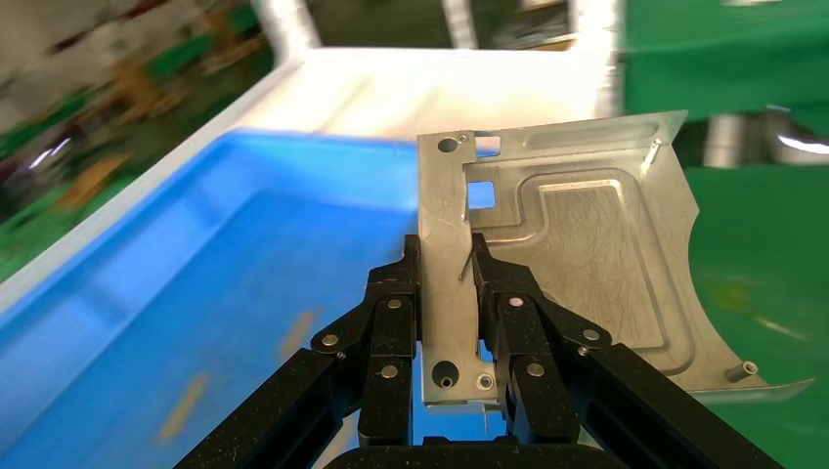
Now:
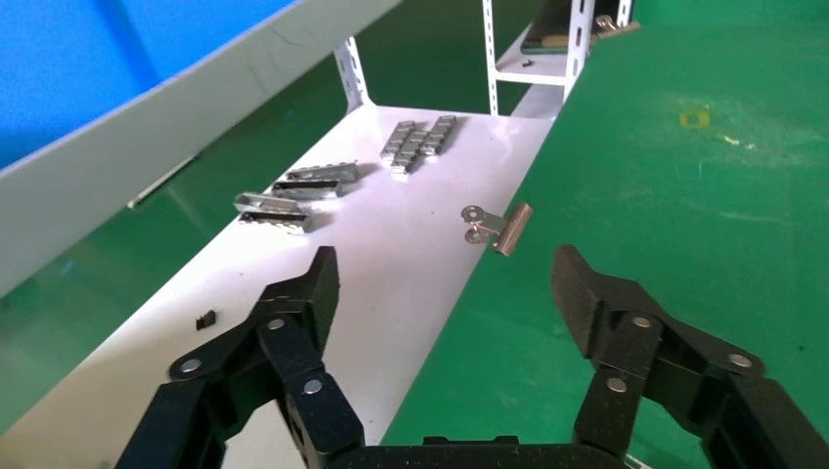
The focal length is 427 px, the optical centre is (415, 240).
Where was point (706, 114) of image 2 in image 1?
[746, 292]
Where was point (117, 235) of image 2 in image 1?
hidden
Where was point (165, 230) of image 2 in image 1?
hidden
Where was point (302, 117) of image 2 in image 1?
hidden
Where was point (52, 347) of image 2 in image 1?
out of view
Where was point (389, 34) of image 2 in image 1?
hidden
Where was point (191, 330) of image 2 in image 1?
out of view
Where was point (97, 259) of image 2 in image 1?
hidden
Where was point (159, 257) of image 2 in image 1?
hidden
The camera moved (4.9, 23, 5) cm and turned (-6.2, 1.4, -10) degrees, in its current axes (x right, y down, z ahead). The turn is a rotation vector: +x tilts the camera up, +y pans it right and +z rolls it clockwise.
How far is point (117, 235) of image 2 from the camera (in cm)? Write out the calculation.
Same point in image 1: hidden, so can't triangulate
Depth ≈ 201.0 cm
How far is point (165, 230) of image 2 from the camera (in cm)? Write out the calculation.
Same point in image 1: hidden, so can't triangulate
Depth ≈ 198.4 cm
